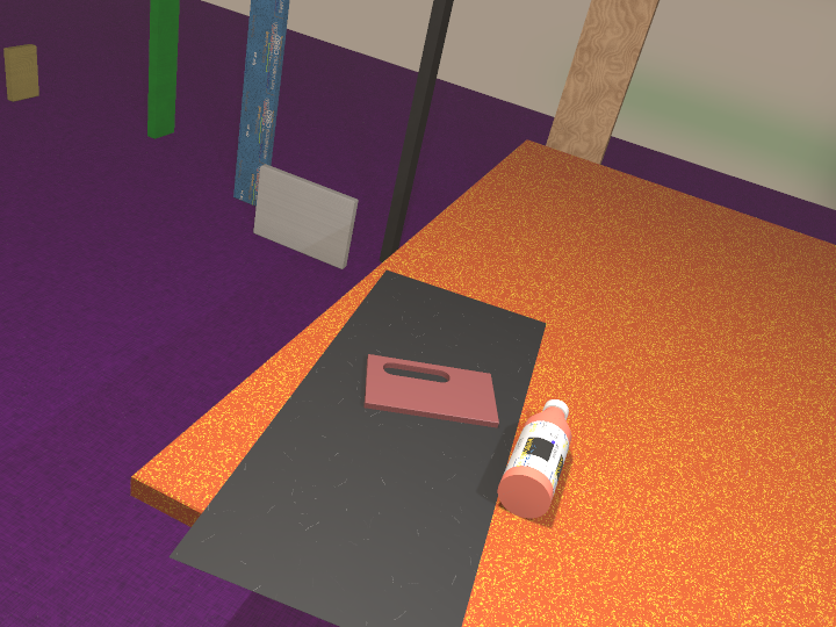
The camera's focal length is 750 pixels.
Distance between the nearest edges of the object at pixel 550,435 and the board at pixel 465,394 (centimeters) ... 3
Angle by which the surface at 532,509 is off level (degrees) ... 90
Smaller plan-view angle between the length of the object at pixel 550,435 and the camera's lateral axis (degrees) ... 69
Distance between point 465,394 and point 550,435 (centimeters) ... 14
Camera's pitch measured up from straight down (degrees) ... 59
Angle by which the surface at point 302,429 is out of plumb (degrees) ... 90
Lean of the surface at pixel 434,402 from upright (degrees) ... 90
